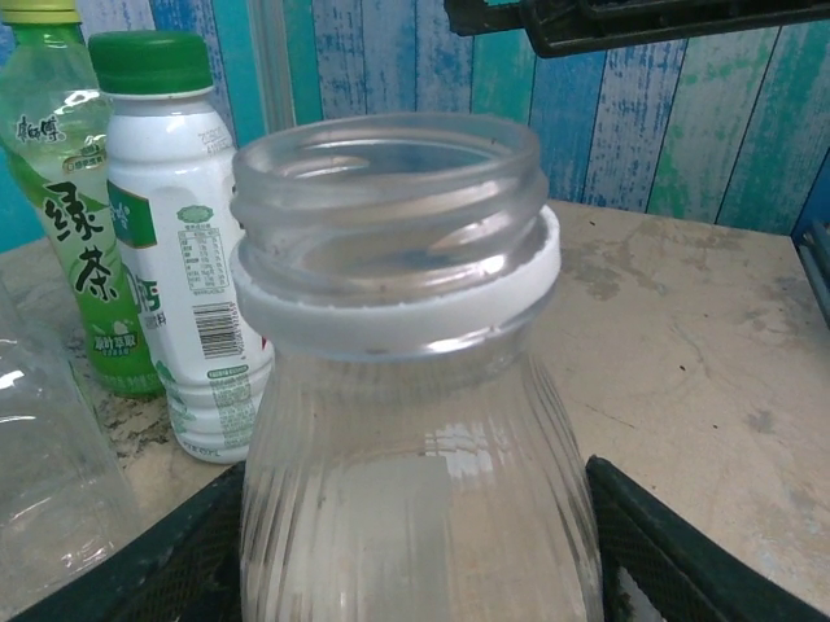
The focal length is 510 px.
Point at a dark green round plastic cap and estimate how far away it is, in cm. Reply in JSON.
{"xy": [139, 61], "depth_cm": 17.4}
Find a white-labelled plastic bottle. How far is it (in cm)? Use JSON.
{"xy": [169, 143], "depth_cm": 18.7}
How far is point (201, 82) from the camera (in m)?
0.19
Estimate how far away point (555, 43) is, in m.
0.13
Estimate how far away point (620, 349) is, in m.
0.36
